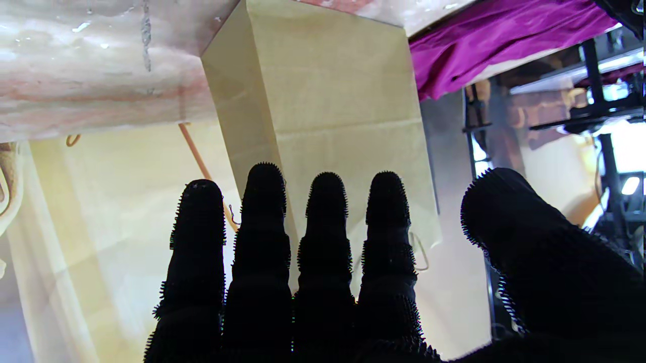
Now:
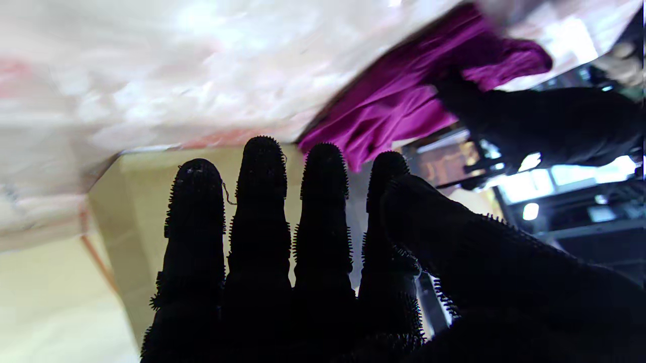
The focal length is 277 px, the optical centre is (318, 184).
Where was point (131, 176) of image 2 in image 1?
[254, 18]
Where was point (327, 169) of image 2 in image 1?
moved
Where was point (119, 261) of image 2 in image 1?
[231, 120]
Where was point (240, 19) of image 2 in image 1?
out of view
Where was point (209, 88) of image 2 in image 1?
out of view
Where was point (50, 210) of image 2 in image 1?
[169, 73]
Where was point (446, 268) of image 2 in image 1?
on the gripper
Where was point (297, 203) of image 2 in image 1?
[398, 93]
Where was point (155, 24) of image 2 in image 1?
out of view
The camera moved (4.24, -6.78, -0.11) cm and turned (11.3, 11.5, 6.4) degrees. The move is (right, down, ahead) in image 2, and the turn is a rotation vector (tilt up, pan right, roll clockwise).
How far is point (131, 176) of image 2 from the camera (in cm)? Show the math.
In image 1: (254, 18)
Lens distortion: small
With the camera's turn undone = (254, 18) rotated by (-11.3, -11.5, -6.4) degrees = (185, 87)
Shift in y = 87 - 176 = -89 px
Pixels from centre = 87 - 184 = -97 px
Depth = (focal length × move down - pixels from centre × move ahead) / shift = (277 × (-6.78) - (-97) × (-0.11)) / (-89) = (-1878.06 - 10.67) / (-89) = -1888.73 / (-89) = 21.2 cm
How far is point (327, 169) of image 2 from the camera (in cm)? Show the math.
In image 1: it moved, so can't triangulate
Estimated depth ≈ 10.8 cm
